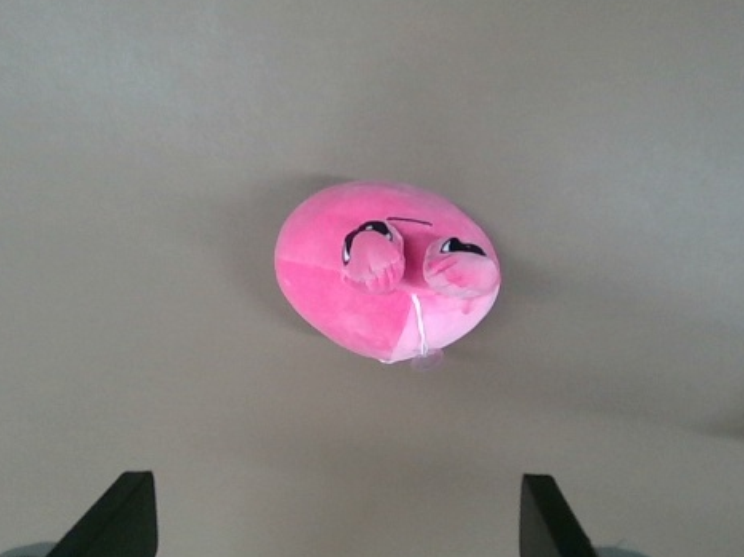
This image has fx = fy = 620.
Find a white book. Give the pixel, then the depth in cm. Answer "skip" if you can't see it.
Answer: skip
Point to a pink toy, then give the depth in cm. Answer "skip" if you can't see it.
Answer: x=385, y=270, 41 cm
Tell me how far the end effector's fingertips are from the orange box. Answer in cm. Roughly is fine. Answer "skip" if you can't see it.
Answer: skip
